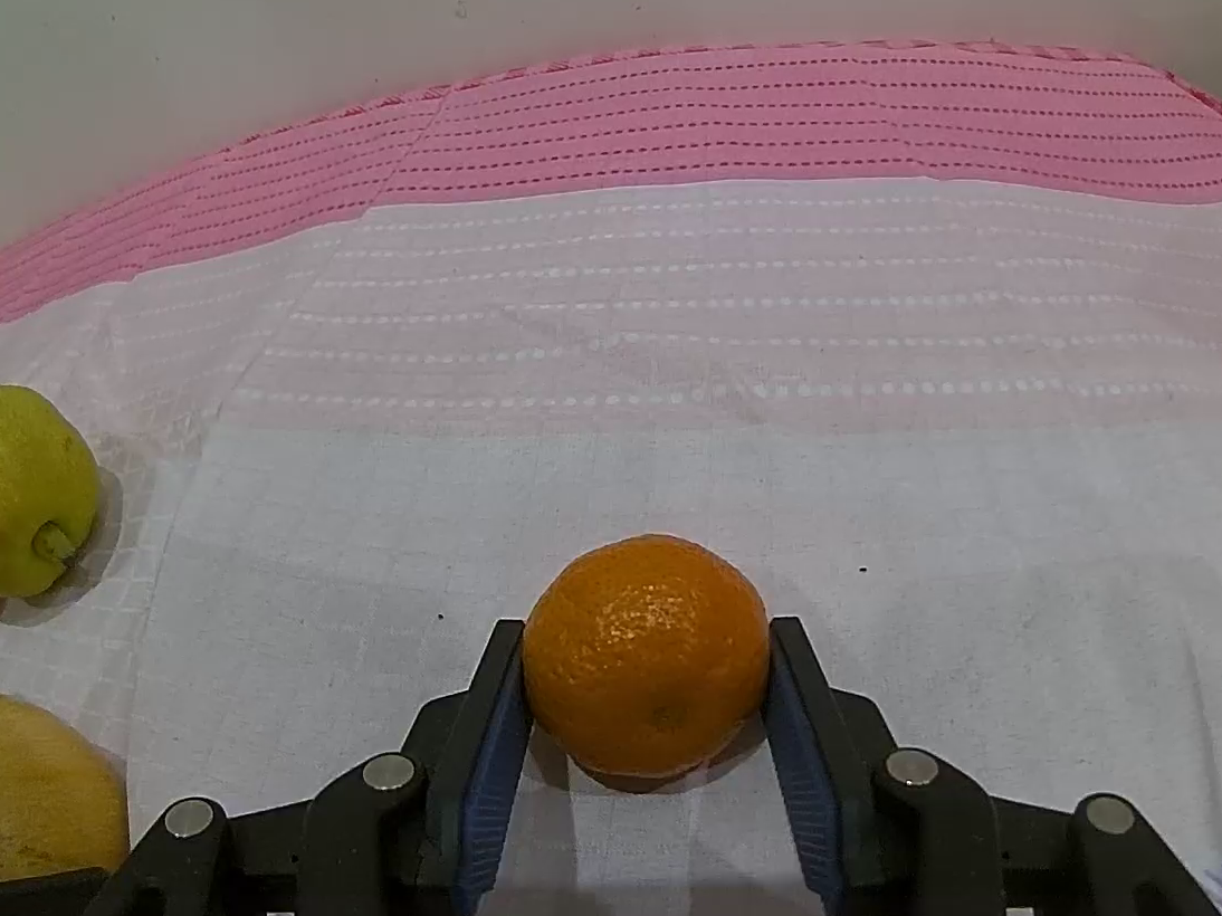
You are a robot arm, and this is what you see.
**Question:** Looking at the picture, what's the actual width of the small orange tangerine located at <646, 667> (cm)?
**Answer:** roughly 4.1 centimeters

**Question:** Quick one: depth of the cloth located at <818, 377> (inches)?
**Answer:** roughly 7.3 inches

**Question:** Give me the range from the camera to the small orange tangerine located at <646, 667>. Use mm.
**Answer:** roughly 100 millimeters

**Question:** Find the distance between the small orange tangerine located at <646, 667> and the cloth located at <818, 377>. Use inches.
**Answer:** roughly 4.4 inches

